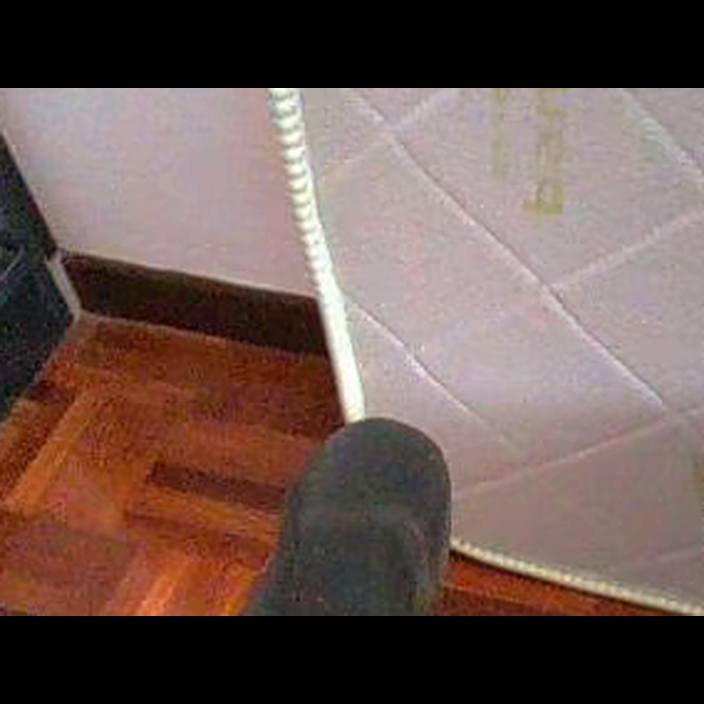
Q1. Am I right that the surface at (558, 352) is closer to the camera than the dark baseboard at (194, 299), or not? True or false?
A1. true

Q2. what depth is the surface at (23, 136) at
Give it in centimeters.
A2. approx. 80.6 centimetres

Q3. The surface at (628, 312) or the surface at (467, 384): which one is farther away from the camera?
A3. the surface at (467, 384)

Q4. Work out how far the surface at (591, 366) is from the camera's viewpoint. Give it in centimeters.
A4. approx. 52.3 centimetres

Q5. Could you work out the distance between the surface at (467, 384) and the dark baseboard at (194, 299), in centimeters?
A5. approx. 36.1 centimetres

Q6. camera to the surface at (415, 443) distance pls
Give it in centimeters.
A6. approx. 9.9 centimetres

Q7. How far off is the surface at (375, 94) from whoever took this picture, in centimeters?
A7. approx. 45.4 centimetres

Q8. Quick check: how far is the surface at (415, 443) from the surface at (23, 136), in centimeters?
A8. approx. 76.6 centimetres

